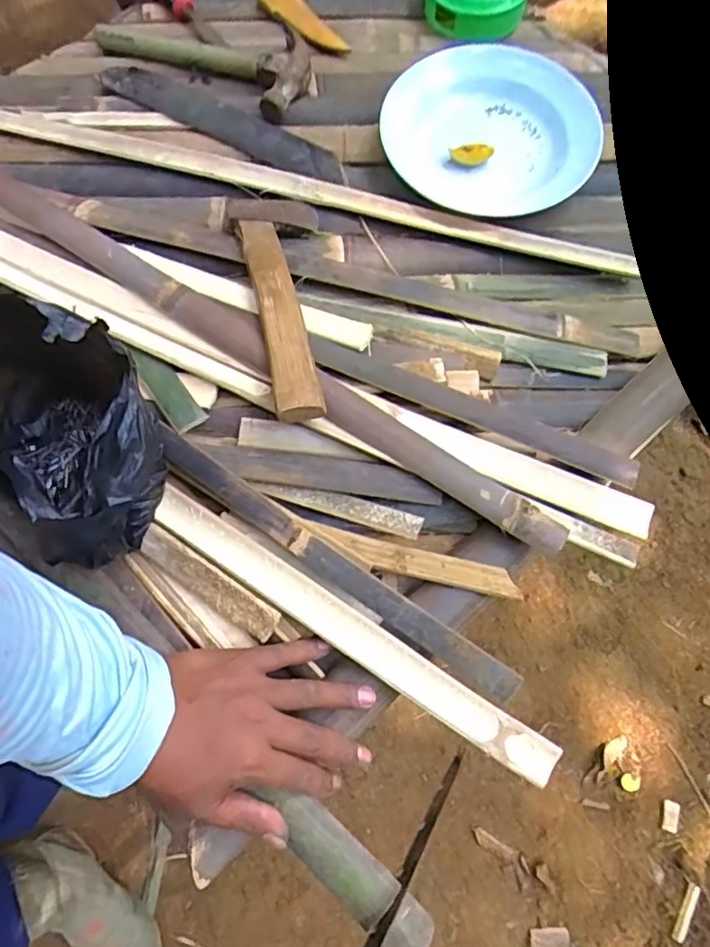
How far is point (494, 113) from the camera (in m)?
0.58
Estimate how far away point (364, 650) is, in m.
0.42
